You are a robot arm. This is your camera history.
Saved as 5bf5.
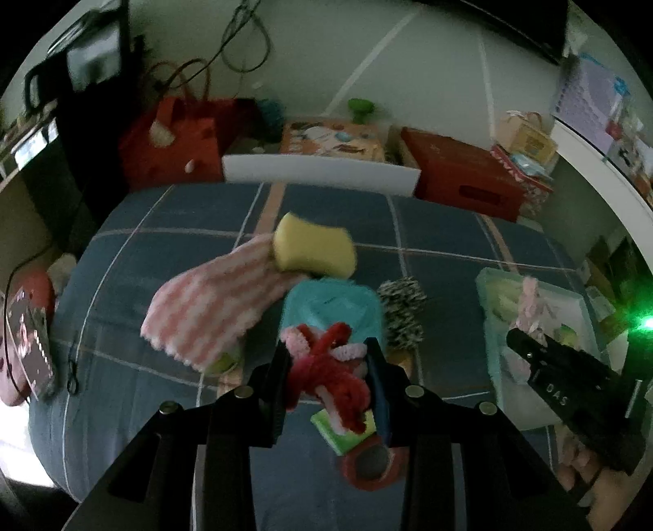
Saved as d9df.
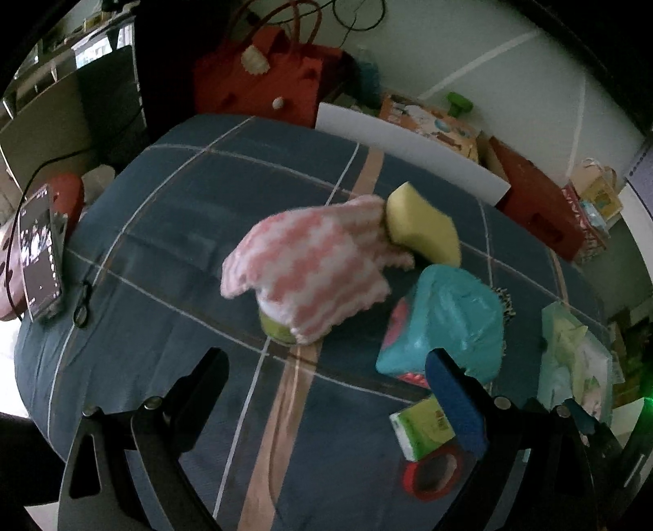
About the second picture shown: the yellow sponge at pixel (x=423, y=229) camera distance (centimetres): 22
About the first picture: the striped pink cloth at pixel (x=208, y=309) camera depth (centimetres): 17
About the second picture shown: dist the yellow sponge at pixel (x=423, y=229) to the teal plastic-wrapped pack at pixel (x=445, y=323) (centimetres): 11
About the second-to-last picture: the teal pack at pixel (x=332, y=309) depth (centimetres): 19
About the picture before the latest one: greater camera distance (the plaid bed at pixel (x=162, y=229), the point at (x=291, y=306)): plaid bed at pixel (x=162, y=229)
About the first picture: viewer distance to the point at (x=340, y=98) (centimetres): 57
